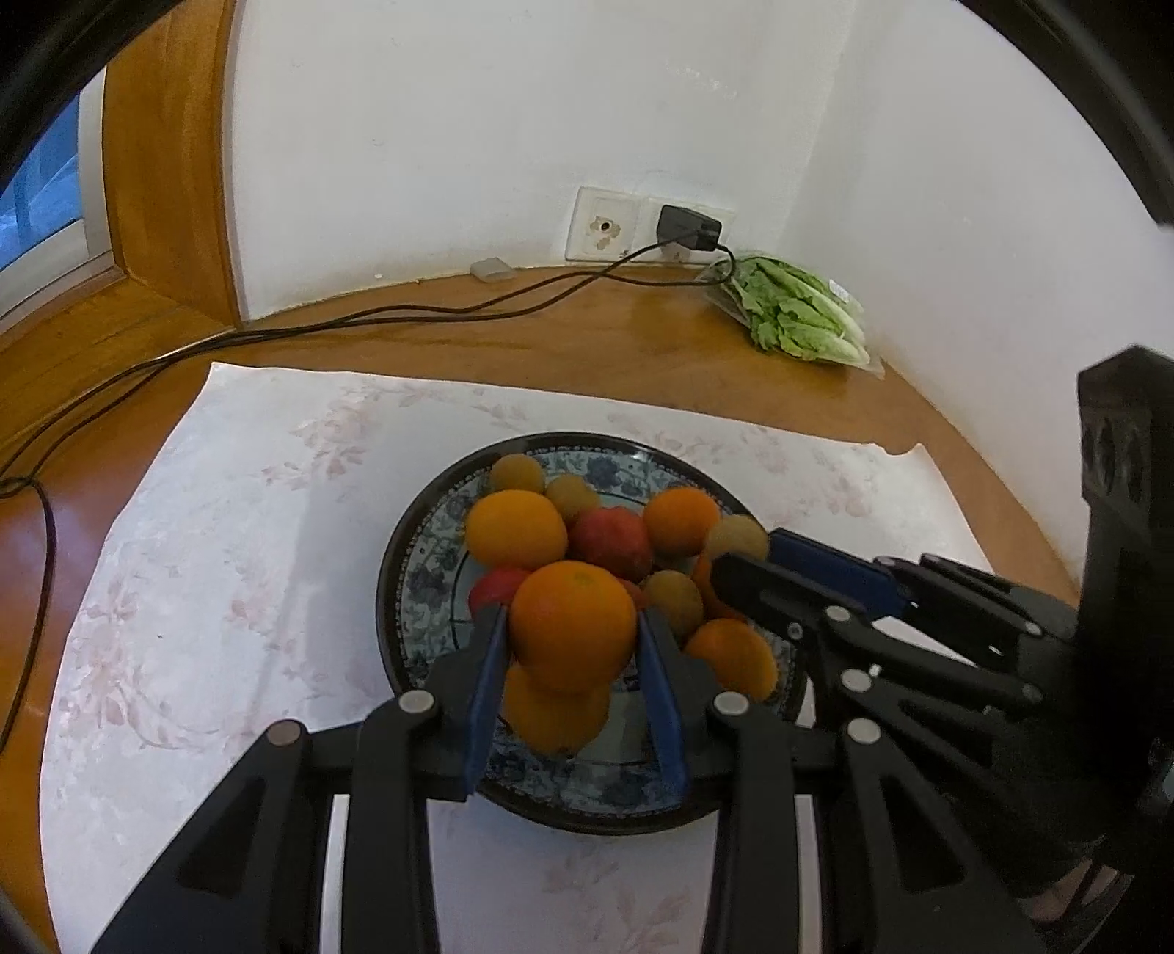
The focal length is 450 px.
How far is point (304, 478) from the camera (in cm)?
19.3
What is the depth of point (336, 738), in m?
0.07
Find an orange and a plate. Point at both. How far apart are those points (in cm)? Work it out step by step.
Orange: at (572, 617), depth ≈ 10.6 cm
Plate: at (609, 789), depth ≈ 12.7 cm
Offset across the image ≈ 6.8 cm
Depth offset = 12.7 - 10.6 = 2.1 cm
Total distance = √(offset across the image² + depth offset²) = √(6.8² + 2.1²) = 7.1 cm
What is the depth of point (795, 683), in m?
0.16
